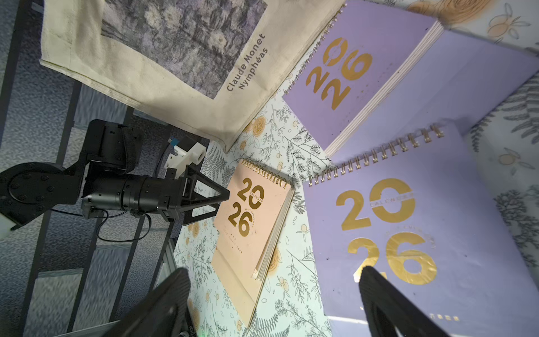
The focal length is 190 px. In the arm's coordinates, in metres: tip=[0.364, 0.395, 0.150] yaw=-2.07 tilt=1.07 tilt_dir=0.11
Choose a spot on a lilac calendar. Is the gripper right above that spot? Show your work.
Lilac calendar: at (405, 215)
Going straight down, the gripper lands at: (373, 261)
Gap right in the image ≈ 0.033 m
Gap up in the image ≈ 0.037 m
Image right, in the arm's axes = (cos(yaw), sin(yaw)) = (cos(-2.07), sin(-2.07)) = (-0.479, -0.878)
Image up, in the arm's axes = (-sin(yaw), cos(yaw)) = (0.878, -0.479)
Move = gap right × image right + gap up × image up = 0.033 × (-0.479, -0.878) + 0.037 × (0.878, -0.479) = (0.017, -0.047) m
New position = tip + move = (0.364, 0.395) + (0.017, -0.047) = (0.381, 0.348) m
Length of the move = √(0.017² + (-0.047)²) = 0.050 m
Lined up (within 0.02 m)? 0.050 ≥ 0.02, so no
